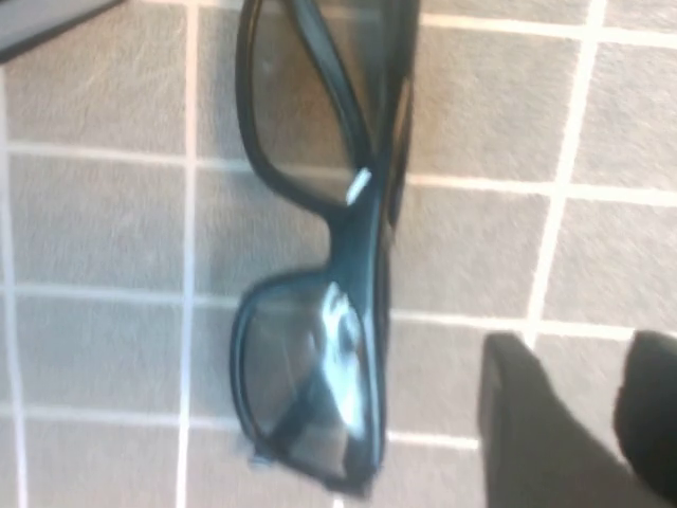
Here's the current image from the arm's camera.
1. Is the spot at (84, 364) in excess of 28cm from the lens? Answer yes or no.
no
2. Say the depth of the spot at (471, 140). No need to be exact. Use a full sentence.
From where the picture was taken, the spot at (471, 140) is about 17cm away.
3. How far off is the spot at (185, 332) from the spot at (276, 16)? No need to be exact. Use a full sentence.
Measured point to point, the spot at (276, 16) and the spot at (185, 332) are 9cm apart.
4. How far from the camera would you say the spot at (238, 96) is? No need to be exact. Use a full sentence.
Judging by eye, the spot at (238, 96) is 17cm from the camera.
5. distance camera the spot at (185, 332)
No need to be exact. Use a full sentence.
The camera sees the spot at (185, 332) at a depth of 19cm.
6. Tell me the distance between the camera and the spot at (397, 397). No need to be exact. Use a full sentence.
The picture puts the spot at (397, 397) at a depth of 19cm.
